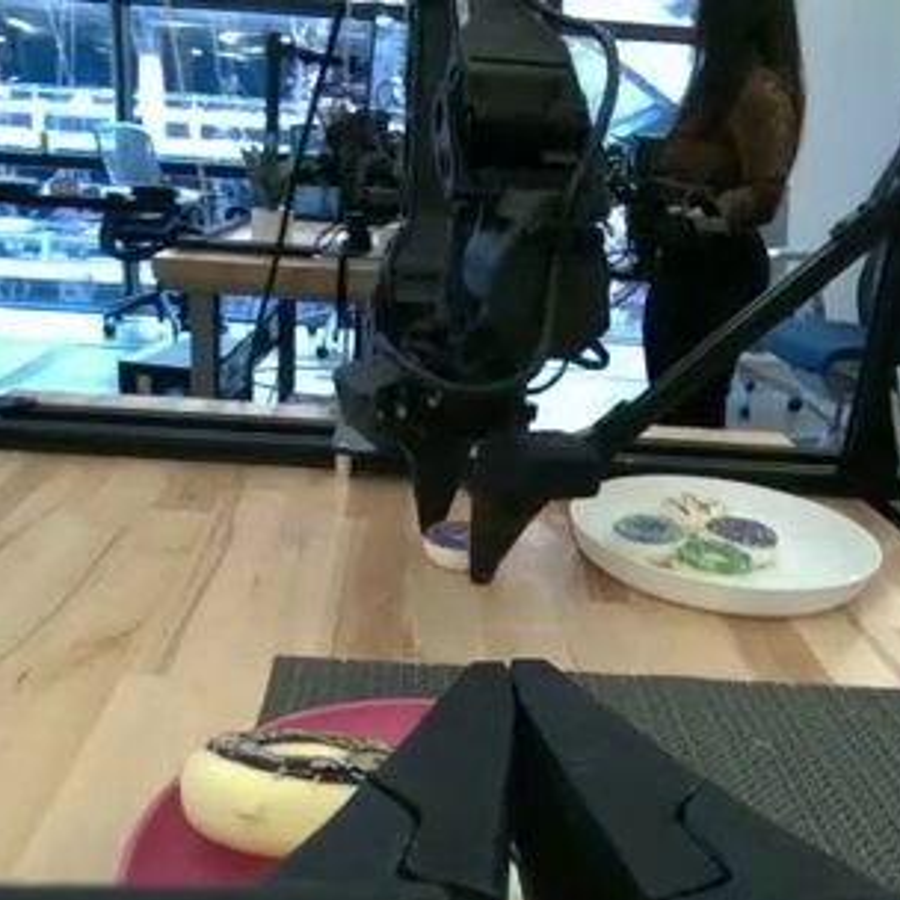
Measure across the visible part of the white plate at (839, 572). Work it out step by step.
Real size ~ 18.5 cm
Edges: (573, 517), (872, 576)
Size in pixels = sqrt((872 - 573)**2 + (576 - 517)**2) = 305 px
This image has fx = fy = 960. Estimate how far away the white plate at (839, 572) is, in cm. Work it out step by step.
Depth = focal length * real size / size in pixels = 960 * 18.5 / 305 = 58.2 cm
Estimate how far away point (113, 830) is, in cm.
35.1
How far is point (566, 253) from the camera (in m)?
0.43
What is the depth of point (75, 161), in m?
3.71
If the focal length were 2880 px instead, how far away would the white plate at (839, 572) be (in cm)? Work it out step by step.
Depth = focal length * real size / size in pixels = 2880 * 18.5 / 305 = 174.7 cm
